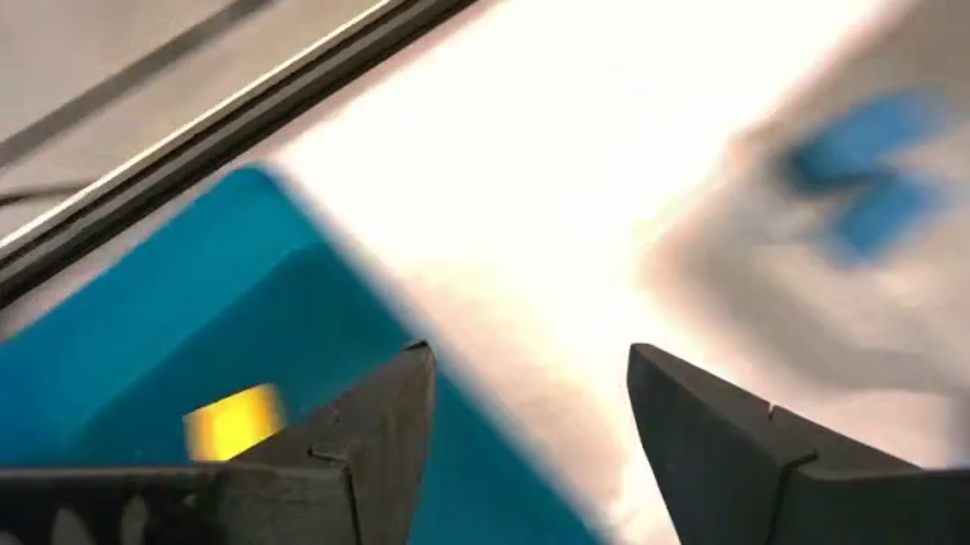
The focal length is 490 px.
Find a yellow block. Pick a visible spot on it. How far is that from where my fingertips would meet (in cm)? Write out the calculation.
Where the fingertips would meet: pixel (535, 363), depth: about 11.0 cm
Yellow block: pixel (235, 421), depth: about 24.5 cm
Ahead = object depth - fingertip depth = 24.5 - 11.0 = 13.5 cm
Right of the fingertips: about -13.7 cm
Down from the fingertips: about 5.3 cm
Total distance = sqrt(ahead^2 + right^2 + down^2) = sqrt(13.5^2 + (-13.7)^2 + 5.3^2) = 20.0 cm
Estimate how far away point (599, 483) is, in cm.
24.4
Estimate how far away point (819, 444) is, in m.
0.063
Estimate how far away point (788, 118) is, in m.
0.303
